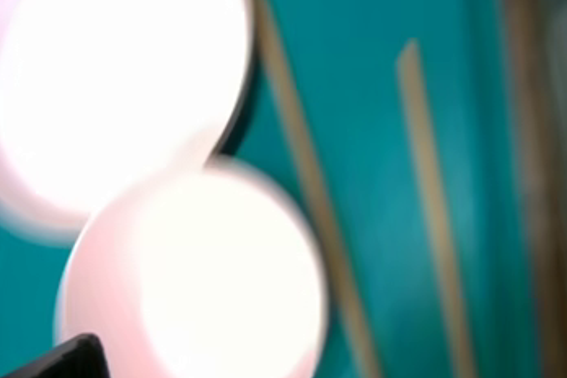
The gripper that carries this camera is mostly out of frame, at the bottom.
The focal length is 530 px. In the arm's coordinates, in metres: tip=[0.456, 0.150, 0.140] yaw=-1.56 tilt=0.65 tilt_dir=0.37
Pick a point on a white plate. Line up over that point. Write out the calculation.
White plate: pixel (105, 70)
Spot straight below the gripper: (426, 307)
Gap right in the picture: about -0.178 m
Gap up in the picture: about 0.123 m
Picture right, in the arm's axes = (cos(yaw), sin(yaw)) = (cos(-1.56), sin(-1.56)) = (0.011, -1.000)
Picture up, in the arm's axes = (-sin(yaw), cos(yaw)) = (1.000, 0.011)
Move = gap right * picture right + gap up * picture up = -0.178 * (0.011, -1.000) + 0.123 * (1.000, 0.011) = (0.121, 0.179) m
Goal = tip + move = (0.456, 0.150) + (0.121, 0.179) = (0.577, 0.329) m
Length of the move = sqrt(0.121^2 + 0.179^2) = 0.216 m
Lined up before moving (within 0.02 m)? 0.216 >= 0.02, so no
